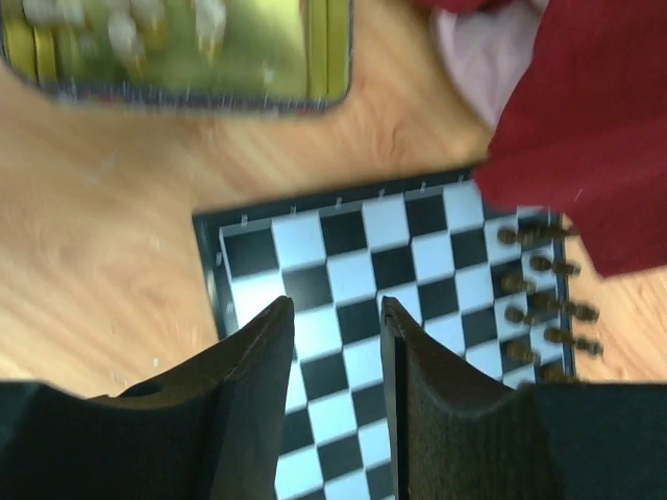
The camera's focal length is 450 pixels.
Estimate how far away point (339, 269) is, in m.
0.307
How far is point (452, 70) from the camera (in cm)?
29.0
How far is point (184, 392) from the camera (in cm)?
6.9
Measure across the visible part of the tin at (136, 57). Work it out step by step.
Physical size ≈ 17.1 cm
Endpoints: (2, 57), (351, 57)
Size in pixels = 351 - 2 = 349 px
